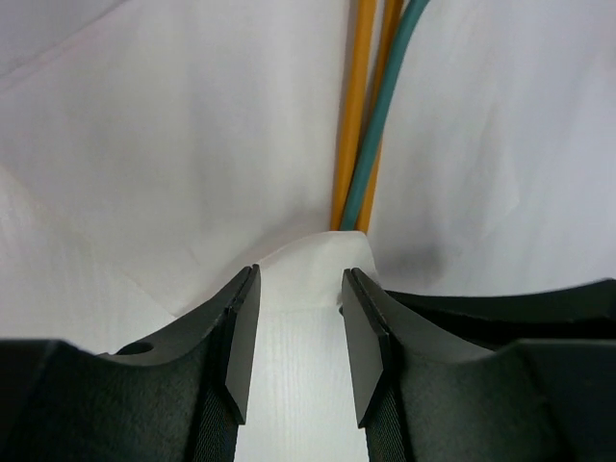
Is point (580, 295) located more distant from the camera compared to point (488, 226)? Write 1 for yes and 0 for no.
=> 0
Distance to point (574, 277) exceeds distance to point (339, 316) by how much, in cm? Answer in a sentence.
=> Depth-wise, point (574, 277) exceeds point (339, 316) by 9.3 cm.
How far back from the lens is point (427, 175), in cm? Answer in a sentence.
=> The camera is separated from point (427, 175) by 20.5 cm.
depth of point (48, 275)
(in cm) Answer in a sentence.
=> Point (48, 275) lies at roughly 14.7 cm from the camera.
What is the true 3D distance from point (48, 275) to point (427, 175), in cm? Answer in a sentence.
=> The actual distance between point (48, 275) and point (427, 175) is close to 18.3 cm.
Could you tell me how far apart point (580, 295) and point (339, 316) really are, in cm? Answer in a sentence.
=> Measured point to point, point (580, 295) and point (339, 316) are 11.8 cm apart.
